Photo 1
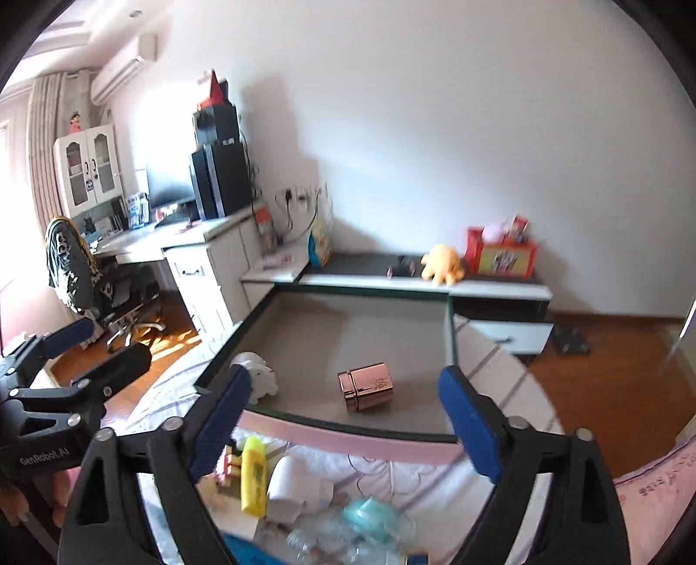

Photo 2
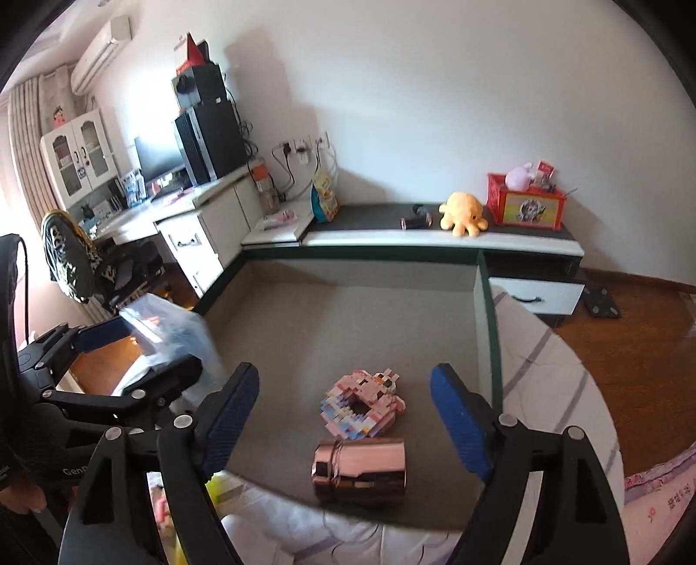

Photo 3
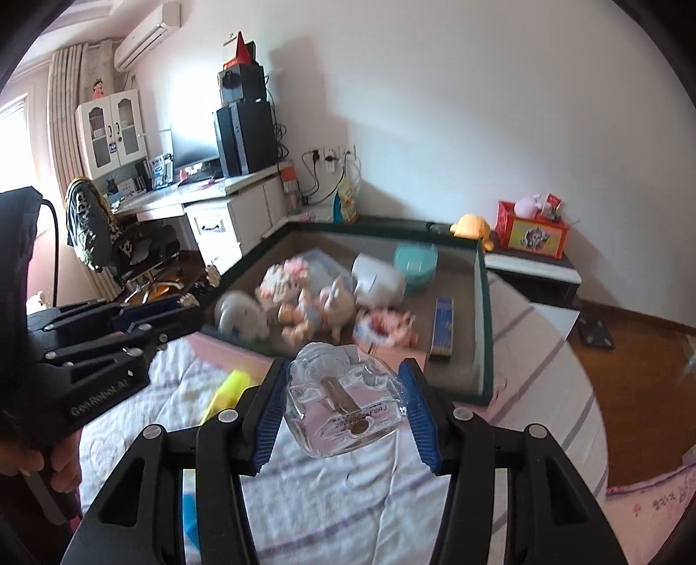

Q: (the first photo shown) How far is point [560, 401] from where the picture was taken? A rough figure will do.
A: That's 35 in.
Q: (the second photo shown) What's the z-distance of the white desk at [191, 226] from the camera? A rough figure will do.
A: I'd say 37 in.
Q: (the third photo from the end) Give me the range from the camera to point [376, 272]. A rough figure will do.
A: Around 49 in.
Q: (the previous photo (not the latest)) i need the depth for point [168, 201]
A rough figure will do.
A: 41 in, roughly.
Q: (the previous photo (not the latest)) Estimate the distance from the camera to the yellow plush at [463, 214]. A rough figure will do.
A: Somewhere near 35 in.
